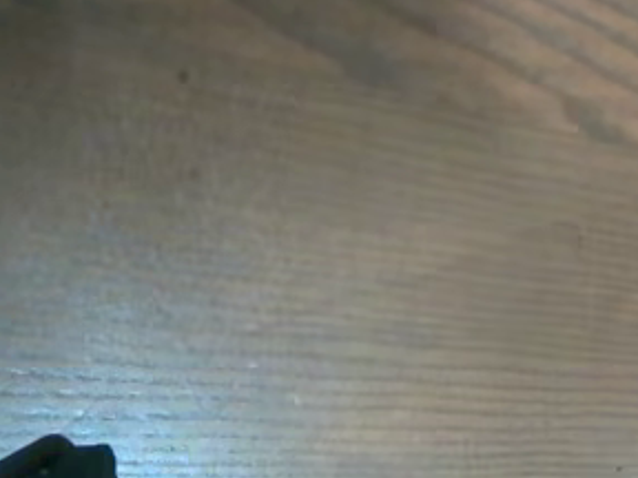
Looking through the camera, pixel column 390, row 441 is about 22.4 centimeters away.
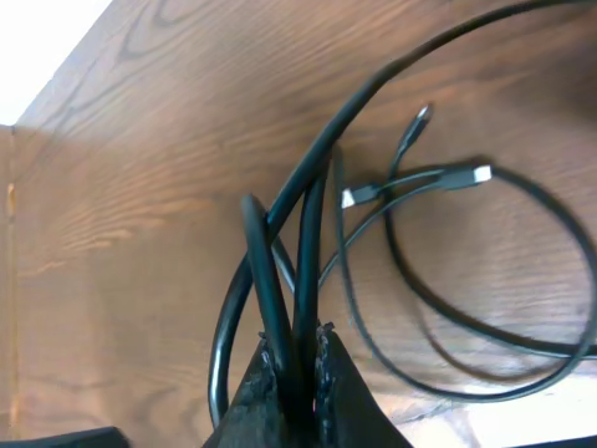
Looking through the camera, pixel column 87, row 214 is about 59.5 centimeters away.
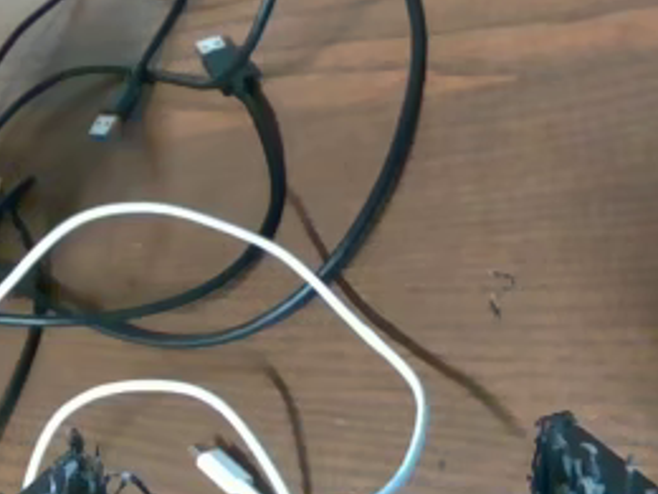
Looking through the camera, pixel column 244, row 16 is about 37.0 centimeters away.
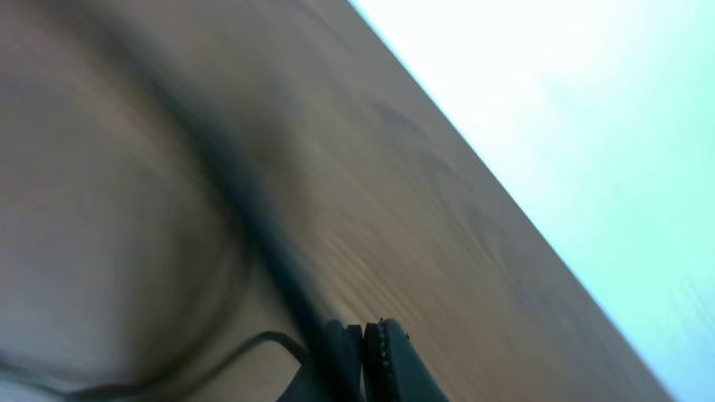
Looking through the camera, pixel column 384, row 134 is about 45.6 centimeters away.
